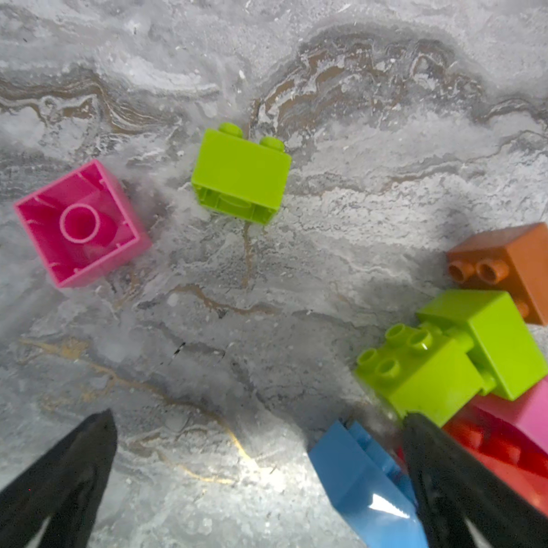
Q1. Would denying that the pink brick @ (80, 221) is to the left of the lime brick @ (241, 170) be a mistake?
A1. yes

Q2. Which side of the pink brick @ (80, 221) is the lime brick @ (241, 170) not on, left or right?
A2. left

Q3. A gripper heading camera-right to come level with the orange brick @ (509, 259) halts here. Which error is this, overshot or stopped short?
A3. stopped short

